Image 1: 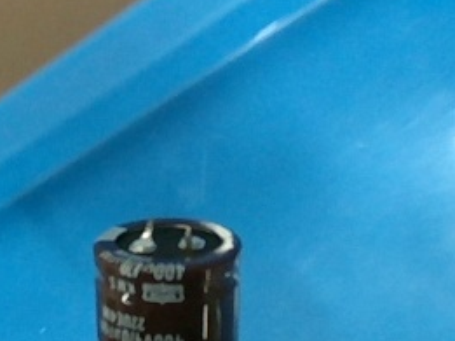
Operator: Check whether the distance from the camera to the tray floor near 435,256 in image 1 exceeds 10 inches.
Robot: nope
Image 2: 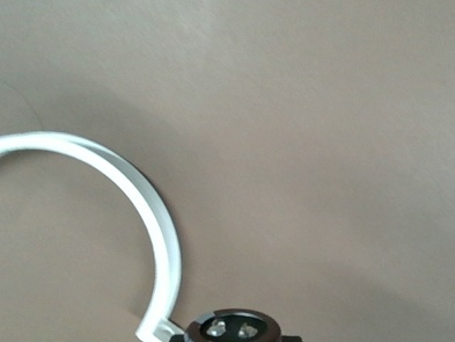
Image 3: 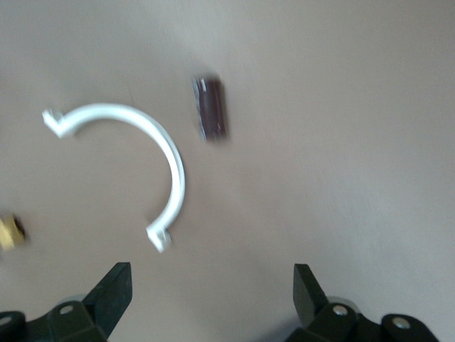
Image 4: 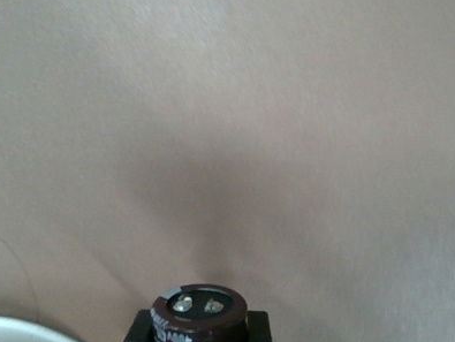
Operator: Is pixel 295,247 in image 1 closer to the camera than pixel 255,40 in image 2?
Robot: yep
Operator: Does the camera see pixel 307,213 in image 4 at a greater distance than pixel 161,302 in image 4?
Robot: yep
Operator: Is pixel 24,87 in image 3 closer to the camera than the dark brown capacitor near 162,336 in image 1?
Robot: nope
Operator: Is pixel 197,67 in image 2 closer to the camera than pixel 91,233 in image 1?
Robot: nope
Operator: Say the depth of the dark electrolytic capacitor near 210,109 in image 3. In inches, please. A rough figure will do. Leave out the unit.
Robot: 11
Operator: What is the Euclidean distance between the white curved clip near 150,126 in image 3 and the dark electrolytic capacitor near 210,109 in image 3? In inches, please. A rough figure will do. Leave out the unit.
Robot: 3
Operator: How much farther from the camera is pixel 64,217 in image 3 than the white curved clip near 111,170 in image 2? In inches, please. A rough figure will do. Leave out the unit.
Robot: 4
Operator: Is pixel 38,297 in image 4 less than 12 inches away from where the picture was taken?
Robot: yep
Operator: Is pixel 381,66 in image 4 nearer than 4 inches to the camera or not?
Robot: nope
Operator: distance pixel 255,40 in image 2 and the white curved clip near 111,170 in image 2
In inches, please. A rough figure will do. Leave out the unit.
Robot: 4
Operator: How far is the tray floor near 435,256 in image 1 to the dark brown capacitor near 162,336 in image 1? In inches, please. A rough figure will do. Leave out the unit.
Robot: 4
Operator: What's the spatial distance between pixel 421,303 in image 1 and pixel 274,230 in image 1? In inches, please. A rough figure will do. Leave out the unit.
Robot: 2
